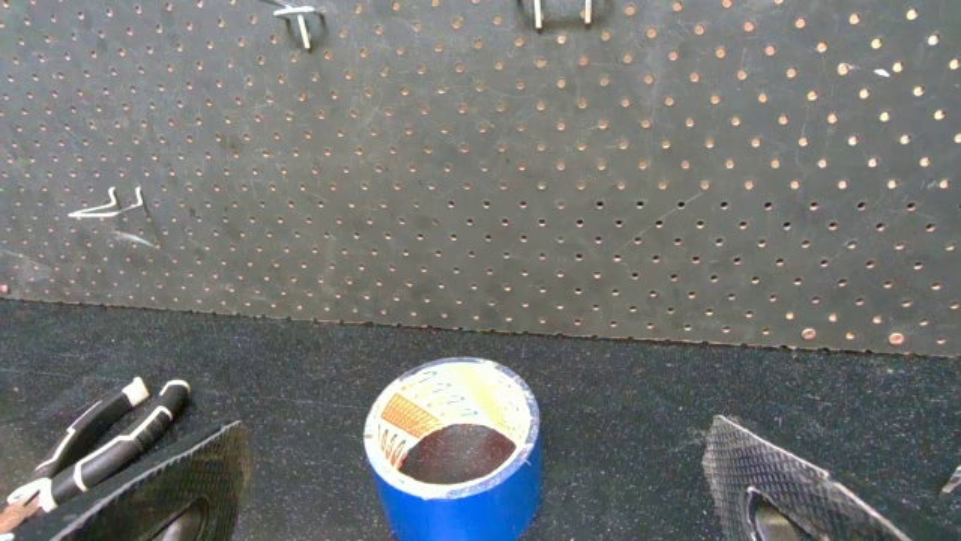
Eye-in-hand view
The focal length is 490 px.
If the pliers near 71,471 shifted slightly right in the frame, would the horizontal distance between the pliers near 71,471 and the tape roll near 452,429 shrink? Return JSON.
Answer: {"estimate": "yes"}
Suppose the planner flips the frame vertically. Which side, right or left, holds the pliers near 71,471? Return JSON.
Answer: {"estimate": "left"}
